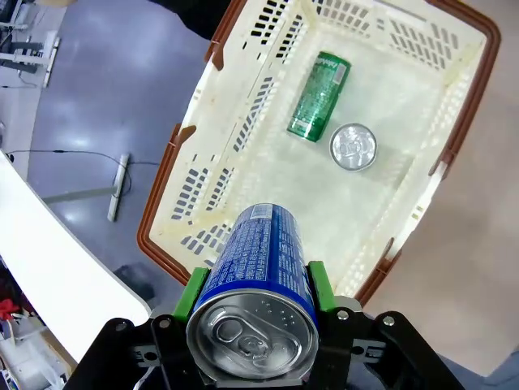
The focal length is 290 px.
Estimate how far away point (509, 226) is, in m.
0.334
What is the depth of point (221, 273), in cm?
11.5
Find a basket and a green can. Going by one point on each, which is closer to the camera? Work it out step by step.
Basket: pixel (420, 56), depth ~ 31.9 cm
Green can: pixel (323, 87), depth ~ 38.0 cm
Comparison: 31.9 < 38.0
Closer to the camera: basket
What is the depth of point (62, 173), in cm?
212.9
